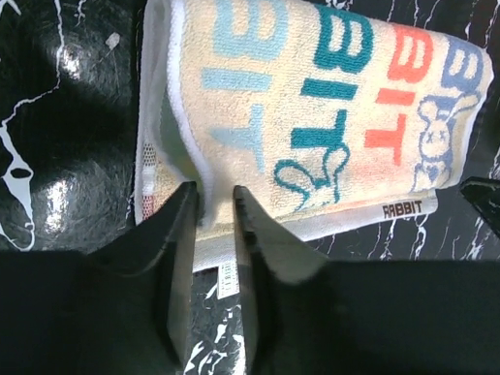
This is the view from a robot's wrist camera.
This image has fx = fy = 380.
The off-center distance of the towel at (337, 112) from the gripper centerline is 6.6 cm right.
The approach-axis offset between the TCP and the towel at (337, 112) is 6.6 cm.
